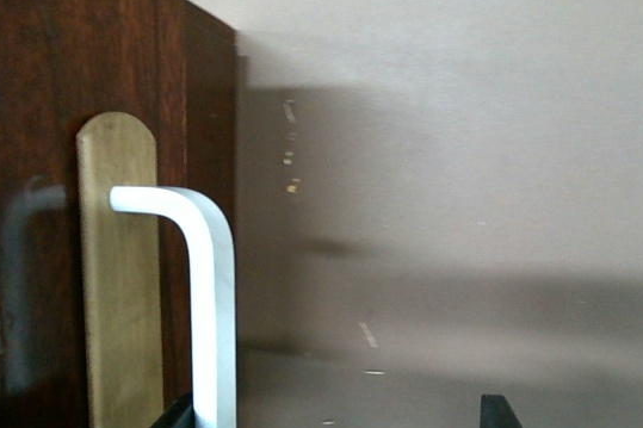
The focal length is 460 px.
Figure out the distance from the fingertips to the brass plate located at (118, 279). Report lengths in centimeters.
8.8 centimetres
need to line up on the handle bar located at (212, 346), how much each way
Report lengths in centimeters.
3.7 centimetres to the left; 3.1 centimetres up
